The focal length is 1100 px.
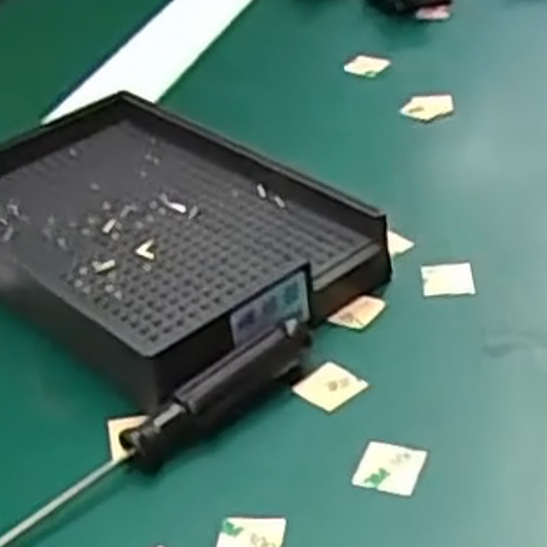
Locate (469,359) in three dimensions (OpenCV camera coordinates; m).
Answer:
(0.054, 0.024, 0.304)

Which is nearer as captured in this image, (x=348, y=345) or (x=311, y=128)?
(x=348, y=345)

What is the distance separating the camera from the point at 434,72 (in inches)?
17.97

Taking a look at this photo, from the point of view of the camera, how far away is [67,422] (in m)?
0.296

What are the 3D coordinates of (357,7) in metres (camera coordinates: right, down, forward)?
(0.039, -0.124, 0.515)

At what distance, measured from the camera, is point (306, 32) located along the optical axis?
497 millimetres

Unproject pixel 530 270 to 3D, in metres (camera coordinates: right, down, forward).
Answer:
(0.078, -0.001, 0.331)

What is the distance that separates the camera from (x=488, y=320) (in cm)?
31.7

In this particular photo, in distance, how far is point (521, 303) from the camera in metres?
0.321

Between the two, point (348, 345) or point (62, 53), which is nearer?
point (348, 345)

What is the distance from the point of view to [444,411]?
0.288 metres

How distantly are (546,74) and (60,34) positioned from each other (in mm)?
703

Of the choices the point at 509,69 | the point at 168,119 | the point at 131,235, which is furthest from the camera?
the point at 509,69

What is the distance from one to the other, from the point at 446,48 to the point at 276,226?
171 mm

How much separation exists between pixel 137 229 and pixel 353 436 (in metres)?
0.109

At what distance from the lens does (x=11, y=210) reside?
14.45 inches

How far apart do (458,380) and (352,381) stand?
2.9 cm

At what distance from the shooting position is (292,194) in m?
0.351

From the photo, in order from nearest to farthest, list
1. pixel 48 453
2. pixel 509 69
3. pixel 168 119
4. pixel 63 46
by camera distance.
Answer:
1. pixel 48 453
2. pixel 168 119
3. pixel 509 69
4. pixel 63 46

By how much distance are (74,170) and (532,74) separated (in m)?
0.184

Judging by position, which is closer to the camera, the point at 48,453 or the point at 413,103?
the point at 48,453

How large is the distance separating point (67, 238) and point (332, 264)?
8.6 centimetres

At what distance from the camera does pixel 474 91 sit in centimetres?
43.3
